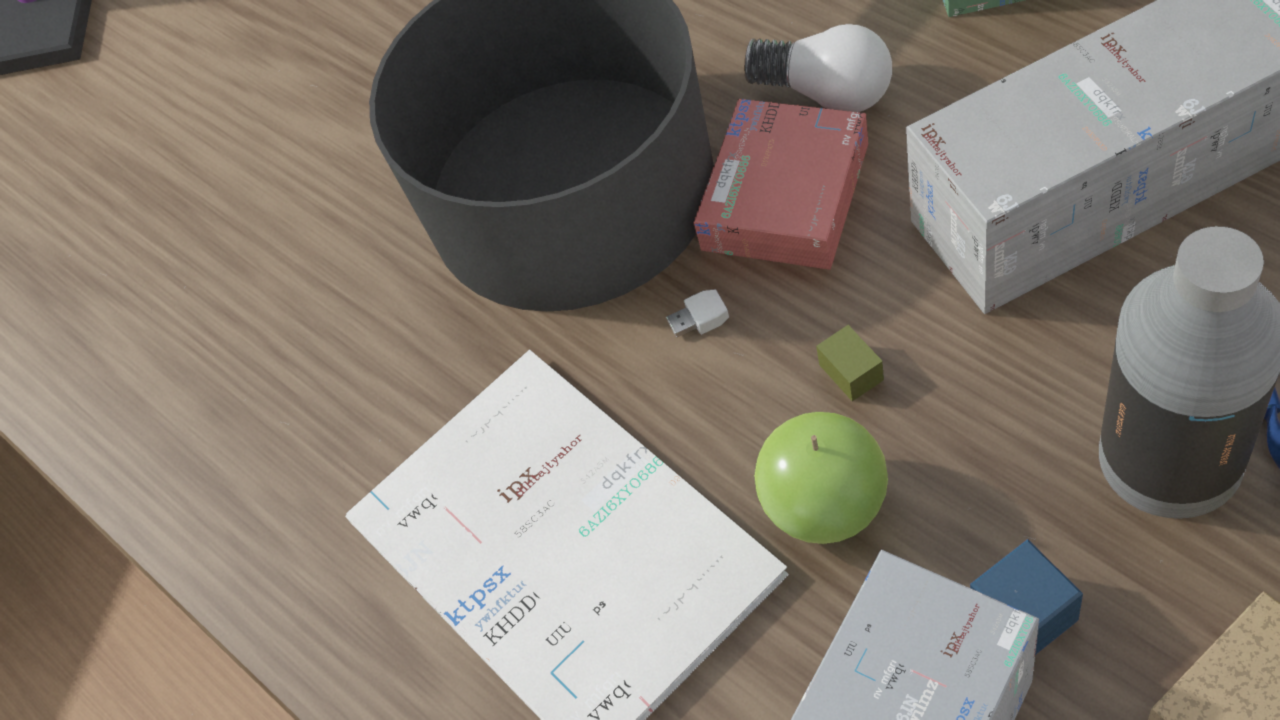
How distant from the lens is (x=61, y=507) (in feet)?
5.108

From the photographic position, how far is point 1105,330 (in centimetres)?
71.1

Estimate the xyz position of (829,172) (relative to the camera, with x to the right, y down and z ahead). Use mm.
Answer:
(99, -98, 760)

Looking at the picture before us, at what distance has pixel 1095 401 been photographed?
0.691 metres

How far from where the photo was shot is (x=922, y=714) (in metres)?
0.554

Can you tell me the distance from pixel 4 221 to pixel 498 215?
373 millimetres

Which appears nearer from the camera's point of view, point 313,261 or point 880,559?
point 880,559

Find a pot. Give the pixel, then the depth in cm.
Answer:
[544,134], 84.3 cm

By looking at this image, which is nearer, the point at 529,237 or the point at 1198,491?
the point at 1198,491

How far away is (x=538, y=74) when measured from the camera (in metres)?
0.854

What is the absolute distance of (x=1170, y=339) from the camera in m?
0.562

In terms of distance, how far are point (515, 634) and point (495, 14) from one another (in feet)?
1.144

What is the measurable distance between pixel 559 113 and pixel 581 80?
0.088 ft

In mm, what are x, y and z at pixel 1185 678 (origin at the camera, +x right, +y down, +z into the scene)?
(220, 129, 587)

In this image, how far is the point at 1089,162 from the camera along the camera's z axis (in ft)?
2.201

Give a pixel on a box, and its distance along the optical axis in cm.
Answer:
[782,183], 76.2 cm

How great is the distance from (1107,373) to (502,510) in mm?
300

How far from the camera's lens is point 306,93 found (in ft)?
2.965

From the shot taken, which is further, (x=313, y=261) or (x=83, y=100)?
(x=83, y=100)
